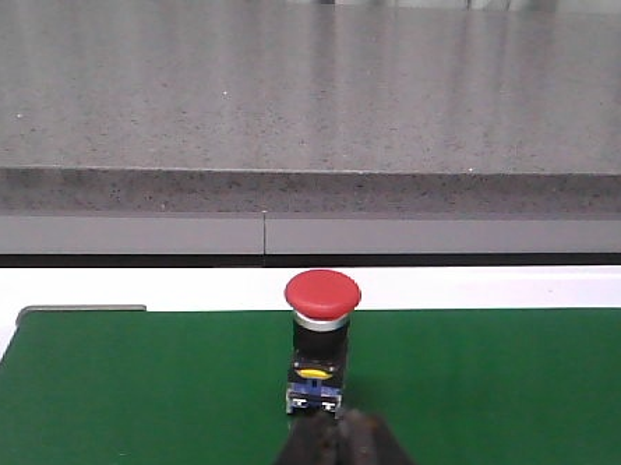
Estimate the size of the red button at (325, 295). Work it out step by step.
True size ≈ 3.8 cm
Edges: (285, 295), (360, 295)
Size in the image = 360 − 285 = 75 px
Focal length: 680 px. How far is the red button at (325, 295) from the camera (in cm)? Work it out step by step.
Depth = focal length × true size ÷ size in the image = 680 × 3.8 ÷ 75 = 34.5 cm
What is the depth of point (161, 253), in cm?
61.3
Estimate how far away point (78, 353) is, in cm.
40.4
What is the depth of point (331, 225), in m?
0.608
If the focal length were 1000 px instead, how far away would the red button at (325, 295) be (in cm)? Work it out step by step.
Depth = focal length × true size ÷ size in the image = 1000 × 3.8 ÷ 75 = 50.7 cm
